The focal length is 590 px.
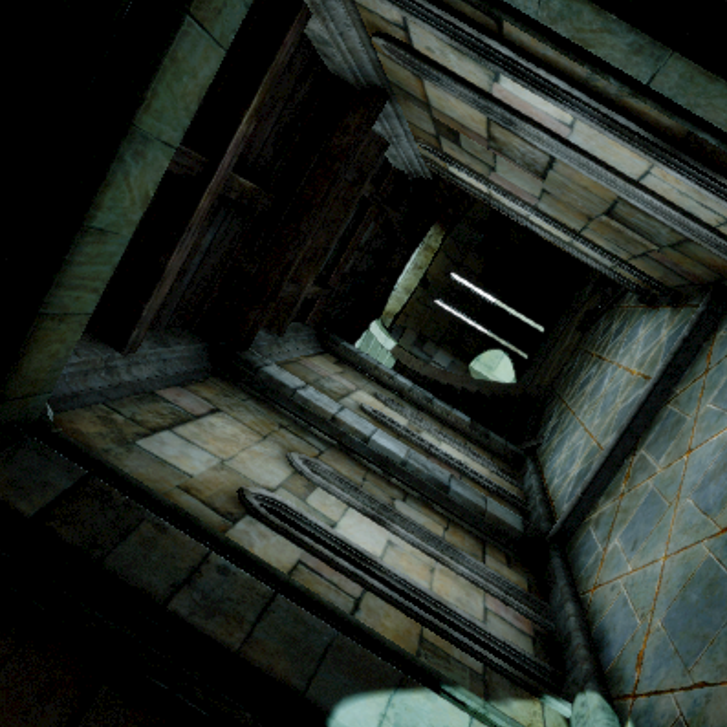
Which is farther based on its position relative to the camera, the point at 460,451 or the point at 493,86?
the point at 460,451

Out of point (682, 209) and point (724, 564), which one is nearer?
point (724, 564)

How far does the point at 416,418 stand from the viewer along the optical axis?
28.1 feet

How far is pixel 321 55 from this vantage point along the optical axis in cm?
535

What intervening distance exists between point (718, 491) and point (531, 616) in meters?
1.77

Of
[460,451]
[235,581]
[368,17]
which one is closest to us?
[235,581]

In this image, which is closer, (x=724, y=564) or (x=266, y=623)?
(x=266, y=623)

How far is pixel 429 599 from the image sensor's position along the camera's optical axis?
3.94 meters

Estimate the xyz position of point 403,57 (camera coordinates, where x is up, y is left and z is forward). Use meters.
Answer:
(2.37, -0.34, 4.56)

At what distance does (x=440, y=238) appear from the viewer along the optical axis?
14758mm

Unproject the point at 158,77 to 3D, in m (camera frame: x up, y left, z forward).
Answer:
(1.21, 0.85, 2.62)

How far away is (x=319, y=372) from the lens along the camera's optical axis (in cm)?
810

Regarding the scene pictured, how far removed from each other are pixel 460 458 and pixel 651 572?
13.4 ft

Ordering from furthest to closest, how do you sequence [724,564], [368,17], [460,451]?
[460,451] → [368,17] → [724,564]

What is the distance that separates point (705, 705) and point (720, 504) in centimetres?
128

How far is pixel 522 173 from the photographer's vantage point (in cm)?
570

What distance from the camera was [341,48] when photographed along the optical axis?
492 centimetres

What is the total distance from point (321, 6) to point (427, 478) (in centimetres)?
413

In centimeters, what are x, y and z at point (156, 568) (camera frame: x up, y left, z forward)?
(-95, 93, 283)

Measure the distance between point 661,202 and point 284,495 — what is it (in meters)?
3.44

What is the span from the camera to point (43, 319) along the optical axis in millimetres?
2874

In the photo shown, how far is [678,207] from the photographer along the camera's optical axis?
3955 mm

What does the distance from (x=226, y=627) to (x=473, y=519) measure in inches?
137
